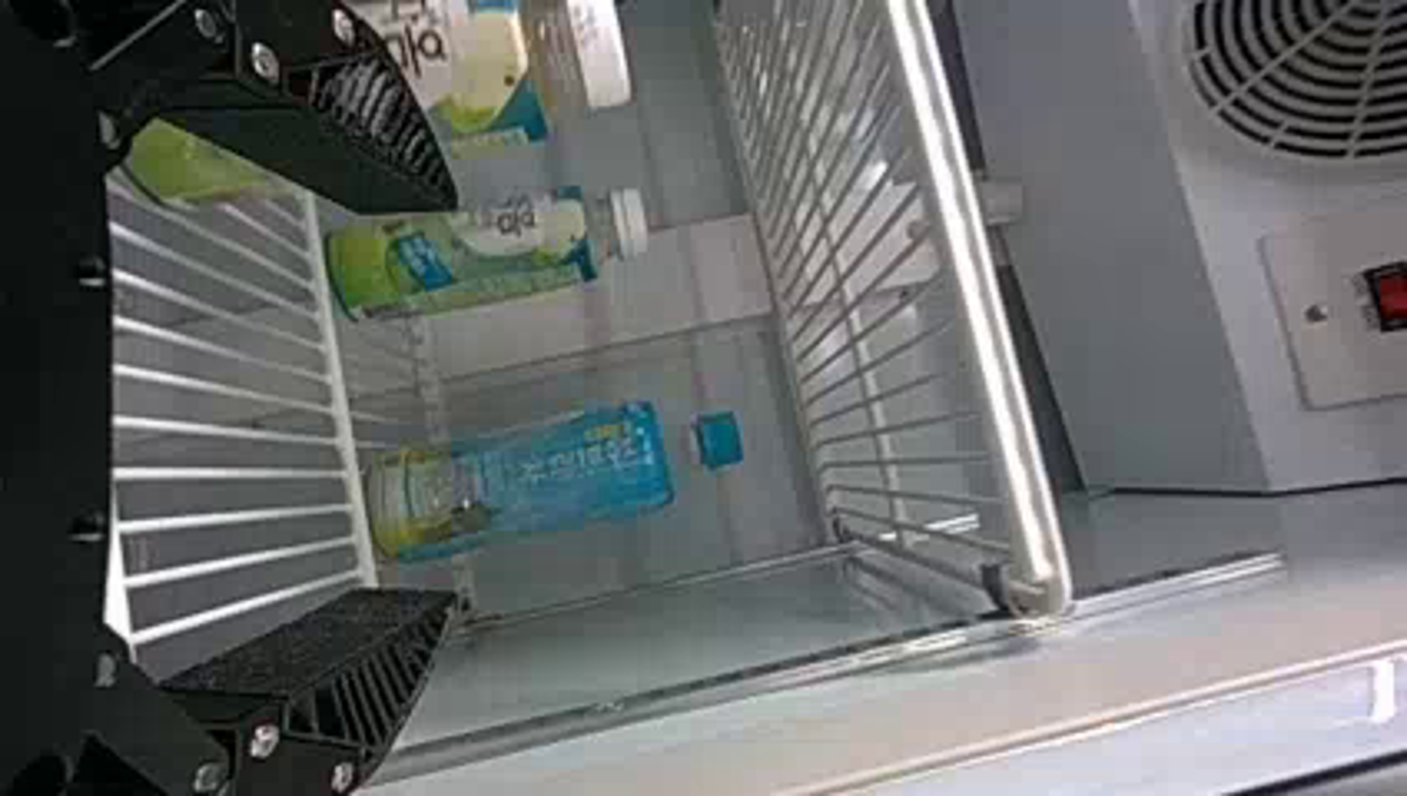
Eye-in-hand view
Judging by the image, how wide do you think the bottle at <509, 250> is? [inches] ~2.0 in
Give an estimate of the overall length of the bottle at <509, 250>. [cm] ~17.7 cm
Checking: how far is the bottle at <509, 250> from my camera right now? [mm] ~398 mm
